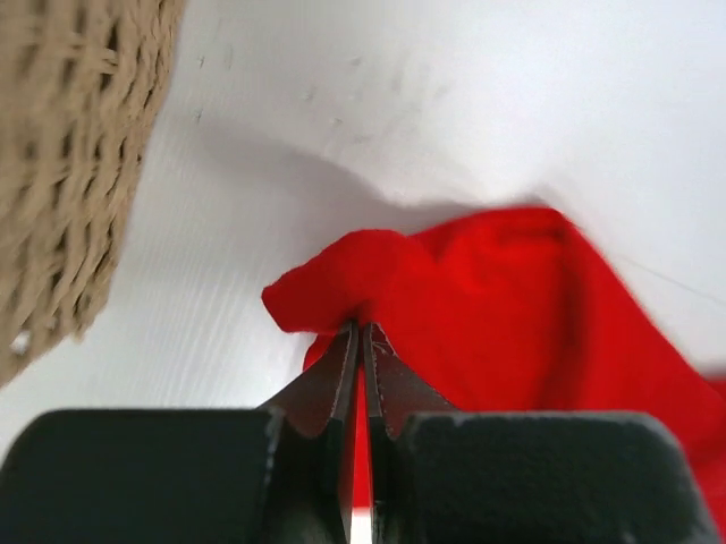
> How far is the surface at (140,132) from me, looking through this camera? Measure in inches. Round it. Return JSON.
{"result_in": 7}
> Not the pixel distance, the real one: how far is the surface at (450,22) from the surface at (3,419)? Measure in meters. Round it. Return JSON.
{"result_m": 0.28}
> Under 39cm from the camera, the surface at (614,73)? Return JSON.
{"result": true}
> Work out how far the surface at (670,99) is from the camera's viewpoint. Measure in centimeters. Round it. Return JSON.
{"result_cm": 21}
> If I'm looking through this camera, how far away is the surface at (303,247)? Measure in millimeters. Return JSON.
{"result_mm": 209}
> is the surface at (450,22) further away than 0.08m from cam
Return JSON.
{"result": true}
